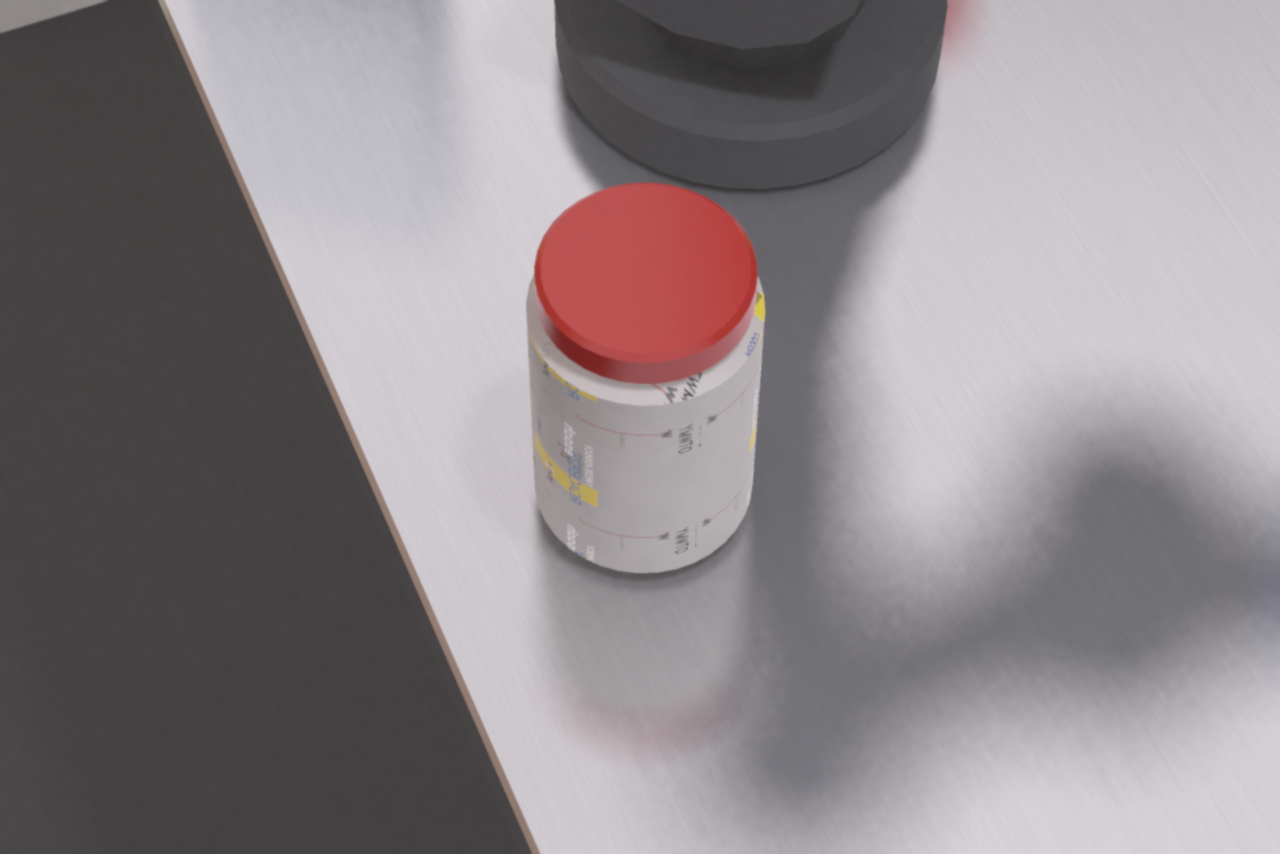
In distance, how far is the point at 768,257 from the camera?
0.99 meters

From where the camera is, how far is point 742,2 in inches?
36.87

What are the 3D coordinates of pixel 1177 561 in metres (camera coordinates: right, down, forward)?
(0.176, 0.044, 0.923)

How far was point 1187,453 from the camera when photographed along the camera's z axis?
3.103 feet

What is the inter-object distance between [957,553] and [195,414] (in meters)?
0.98

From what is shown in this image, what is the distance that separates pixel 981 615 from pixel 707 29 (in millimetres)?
219

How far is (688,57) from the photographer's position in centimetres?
99.4

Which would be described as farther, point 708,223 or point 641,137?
point 641,137

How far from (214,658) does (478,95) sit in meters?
0.77

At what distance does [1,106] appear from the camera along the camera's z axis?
6.424ft

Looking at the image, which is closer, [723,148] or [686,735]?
[686,735]

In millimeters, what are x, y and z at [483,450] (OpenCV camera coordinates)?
(-53, 8, 945)

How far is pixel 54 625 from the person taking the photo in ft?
5.68

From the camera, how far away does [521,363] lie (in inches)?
37.97

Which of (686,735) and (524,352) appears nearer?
(686,735)

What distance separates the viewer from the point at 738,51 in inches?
38.79

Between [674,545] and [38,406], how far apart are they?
1.00 meters
